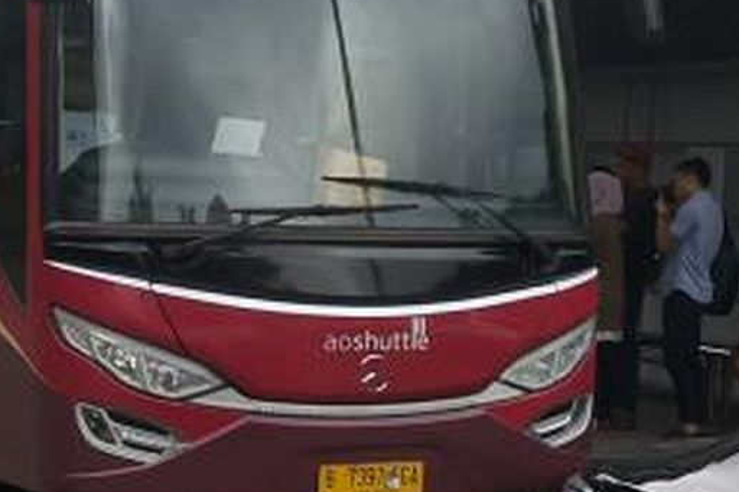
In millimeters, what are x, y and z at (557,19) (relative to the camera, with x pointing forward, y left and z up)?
(7103, -757, 913)

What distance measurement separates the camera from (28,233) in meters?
6.30

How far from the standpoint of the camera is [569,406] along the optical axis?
22.6 ft

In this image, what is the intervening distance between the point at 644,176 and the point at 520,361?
176 inches

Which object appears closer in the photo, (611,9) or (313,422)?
(313,422)

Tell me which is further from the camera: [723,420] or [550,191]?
[723,420]

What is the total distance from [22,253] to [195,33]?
3.36 feet

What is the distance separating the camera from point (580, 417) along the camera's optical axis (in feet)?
22.9

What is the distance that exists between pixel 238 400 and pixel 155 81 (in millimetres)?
1185

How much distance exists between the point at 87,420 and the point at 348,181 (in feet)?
4.22

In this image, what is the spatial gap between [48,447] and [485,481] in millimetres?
1613

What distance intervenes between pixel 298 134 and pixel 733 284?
466cm

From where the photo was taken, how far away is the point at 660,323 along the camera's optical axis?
12660 mm

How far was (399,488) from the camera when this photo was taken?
644cm

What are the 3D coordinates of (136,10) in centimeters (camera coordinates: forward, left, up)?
(634, 85, 86)

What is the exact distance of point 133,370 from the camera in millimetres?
6138

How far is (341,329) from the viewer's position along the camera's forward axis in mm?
6261

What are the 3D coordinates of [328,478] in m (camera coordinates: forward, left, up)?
(6.31, 0.15, -0.82)

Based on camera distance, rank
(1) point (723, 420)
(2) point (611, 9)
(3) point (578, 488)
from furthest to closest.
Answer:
(2) point (611, 9) > (1) point (723, 420) > (3) point (578, 488)

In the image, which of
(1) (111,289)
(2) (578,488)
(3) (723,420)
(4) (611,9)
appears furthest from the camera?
(4) (611,9)

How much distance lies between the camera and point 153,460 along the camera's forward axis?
6.17m

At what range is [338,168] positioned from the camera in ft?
21.3
